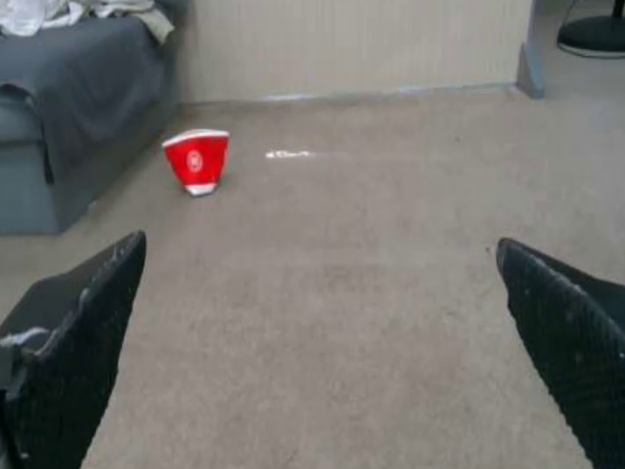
- If you measured straight from the spot at column 227, row 289 to the spot at column 133, row 468 with a ruler, what would you get? Tell me briefly.
- I get 29.6 centimeters.
- Report the depth value at the spot at column 133, row 468. Tell me briefly.
- I'd estimate 45.5 centimeters.
- Given 30 centimeters, is the spot at column 227, row 289 nearer the camera than that? Return a boolean.
- false
- Compute the depth of the spot at column 216, row 9 in camera coordinates. Tell me briefly.
- It's about 143.2 centimeters away.
